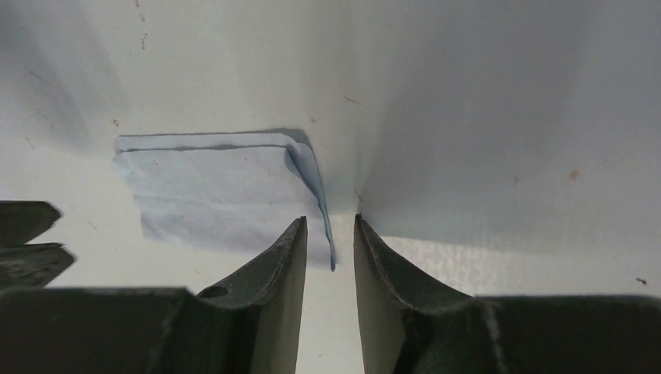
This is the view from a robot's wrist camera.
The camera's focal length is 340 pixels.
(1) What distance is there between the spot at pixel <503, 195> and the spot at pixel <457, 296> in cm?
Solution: Somewhere around 6.3 cm.
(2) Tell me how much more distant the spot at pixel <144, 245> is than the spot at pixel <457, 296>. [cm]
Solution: Estimated 17.0 cm.
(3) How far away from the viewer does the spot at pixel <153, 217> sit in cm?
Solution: I'd estimate 21.7 cm.
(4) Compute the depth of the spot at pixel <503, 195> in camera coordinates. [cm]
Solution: Estimated at 11.9 cm.
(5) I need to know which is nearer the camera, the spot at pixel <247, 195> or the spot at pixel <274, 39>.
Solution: The spot at pixel <274, 39>.
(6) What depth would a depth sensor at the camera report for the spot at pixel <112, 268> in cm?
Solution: 28.1 cm from the camera.
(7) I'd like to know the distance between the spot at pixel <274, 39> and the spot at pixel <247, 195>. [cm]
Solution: It comes to 7.9 cm.
